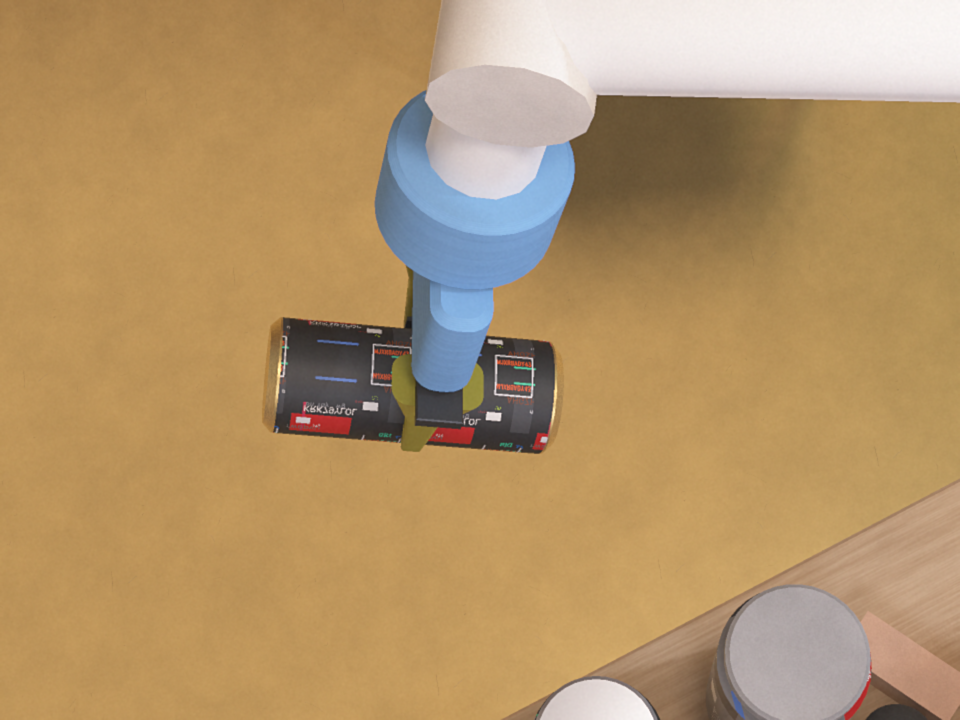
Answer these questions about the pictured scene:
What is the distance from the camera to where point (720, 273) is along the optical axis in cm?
200.1

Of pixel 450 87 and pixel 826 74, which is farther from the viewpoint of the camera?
pixel 450 87

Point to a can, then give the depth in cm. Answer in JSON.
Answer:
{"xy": [361, 403], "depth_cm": 76.9}

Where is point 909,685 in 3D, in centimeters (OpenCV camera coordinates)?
(22.4, 16.9, 89.8)

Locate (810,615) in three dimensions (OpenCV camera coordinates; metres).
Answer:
(0.154, 0.119, 0.801)

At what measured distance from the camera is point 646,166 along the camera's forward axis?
2.056 metres

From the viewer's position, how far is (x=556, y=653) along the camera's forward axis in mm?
1865

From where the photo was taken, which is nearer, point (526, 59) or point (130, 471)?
point (526, 59)

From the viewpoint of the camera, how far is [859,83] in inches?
20.51

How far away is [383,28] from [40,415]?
634mm

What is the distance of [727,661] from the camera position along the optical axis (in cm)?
79.8

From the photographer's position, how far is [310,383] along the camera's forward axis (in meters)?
0.764

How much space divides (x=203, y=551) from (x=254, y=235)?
1.274 feet

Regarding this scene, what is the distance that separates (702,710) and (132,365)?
4.018 feet

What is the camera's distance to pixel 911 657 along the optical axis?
90.2cm

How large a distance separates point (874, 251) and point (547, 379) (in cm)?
129.3

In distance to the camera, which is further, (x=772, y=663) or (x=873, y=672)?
(x=873, y=672)

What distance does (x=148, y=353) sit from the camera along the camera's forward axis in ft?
6.636
